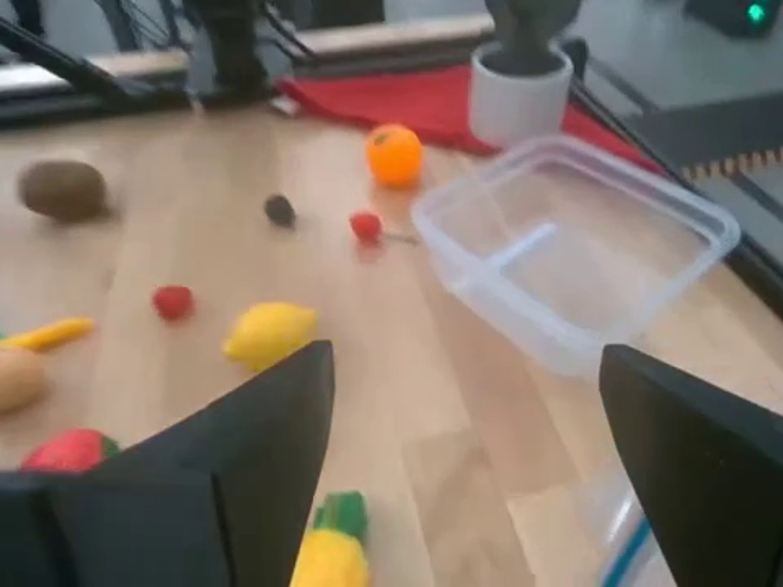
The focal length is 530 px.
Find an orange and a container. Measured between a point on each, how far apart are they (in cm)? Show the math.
Orange: pixel (393, 144), depth ~ 47.6 cm
Container: pixel (571, 242), depth ~ 44.3 cm
Gap across the image ~ 17.5 cm
Depth gap = 47.6 - 44.3 = 3.3 cm
Distance = sqrt(gap across the image**2 + depth gap**2) = sqrt(17.5**2 + 3.3**2) = 17.8 cm
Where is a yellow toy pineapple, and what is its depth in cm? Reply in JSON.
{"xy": [331, 556], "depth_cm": 23.6}
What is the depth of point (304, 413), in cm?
8.6
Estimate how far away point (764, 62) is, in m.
2.594
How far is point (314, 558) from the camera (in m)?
0.234
